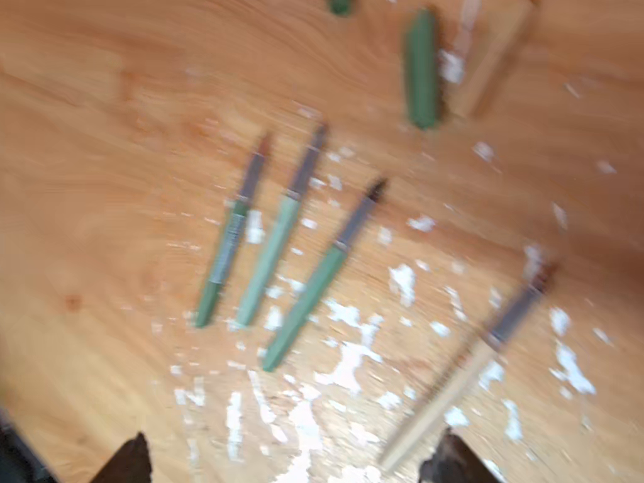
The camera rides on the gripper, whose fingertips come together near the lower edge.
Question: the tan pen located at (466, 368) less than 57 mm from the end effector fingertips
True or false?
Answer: false

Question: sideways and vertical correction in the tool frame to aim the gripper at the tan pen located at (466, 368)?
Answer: 82 mm right / 62 mm down

